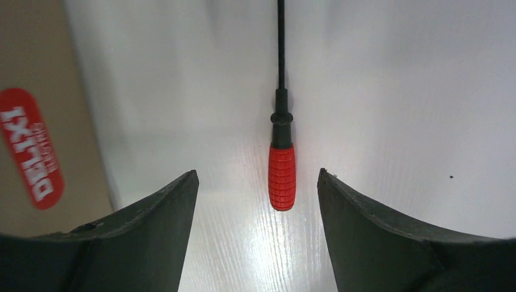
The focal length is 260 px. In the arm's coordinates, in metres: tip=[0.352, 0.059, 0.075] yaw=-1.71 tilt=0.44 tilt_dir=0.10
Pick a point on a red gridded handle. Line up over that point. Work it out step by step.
Red gridded handle: at (282, 156)
Where the gripper would land: (266, 132)
Gap right in the picture ≈ 0.013 m
Gap up in the picture ≈ -0.011 m
Picture right, in the arm's axes = (cos(yaw), sin(yaw)) = (cos(-1.71), sin(-1.71)) = (-0.139, -0.990)
Picture up, in the arm's axes = (-sin(yaw), cos(yaw)) = (0.990, -0.139)
Move = gap right · picture right + gap up · picture up = 0.013 · (-0.139, -0.990) + (-0.011) · (0.990, -0.139) = (-0.013, -0.011) m
New position = tip + move = (0.352, 0.059) + (-0.013, -0.011) = (0.339, 0.048) m
Length of the move = √((-0.013)² + (-0.011)²) = 0.017 m
Lined up already (within 0.02 m)? 0.017 < 0.02, so yes
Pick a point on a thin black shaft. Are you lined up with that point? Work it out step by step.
Thin black shaft: at (282, 62)
Where the gripper would land: (266, 132)
Gap right in the picture ≈ 0.010 m
Gap up in the picture ≈ 0.054 m
Picture right, in the arm's axes = (cos(yaw), sin(yaw)) = (cos(-1.71), sin(-1.71)) = (-0.139, -0.990)
Picture up, in the arm's axes = (-sin(yaw), cos(yaw)) = (0.990, -0.139)
Move = gap right · picture right + gap up · picture up = 0.010 · (-0.139, -0.990) + 0.054 · (0.990, -0.139) = (0.052, -0.017) m
New position = tip + move = (0.352, 0.059) + (0.052, -0.017) = (0.404, 0.042) m
Length of the move = √(0.052² + (-0.017)²) = 0.055 m
Lined up (within 0.02 m)? 0.055 ≥ 0.02, so no
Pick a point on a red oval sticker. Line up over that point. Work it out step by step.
Red oval sticker: at (24, 128)
Where the gripper would land: (266, 132)
Gap right in the picture ≈ -0.134 m
Gap up in the picture ≈ 0.024 m
Picture right, in the arm's axes = (cos(yaw), sin(yaw)) = (cos(-1.71), sin(-1.71)) = (-0.139, -0.990)
Picture up, in the arm's axes = (-sin(yaw), cos(yaw)) = (0.990, -0.139)
Move = gap right · picture right + gap up · picture up = -0.134 · (-0.139, -0.990) + 0.024 · (0.990, -0.139) = (0.042, 0.129) m
New position = tip + move = (0.352, 0.059) + (0.042, 0.129) = (0.394, 0.188) m
Length of the move = √(0.042² + 0.129²) = 0.136 m
Lined up already (within 0.02 m)? 0.136 ≥ 0.02, so no
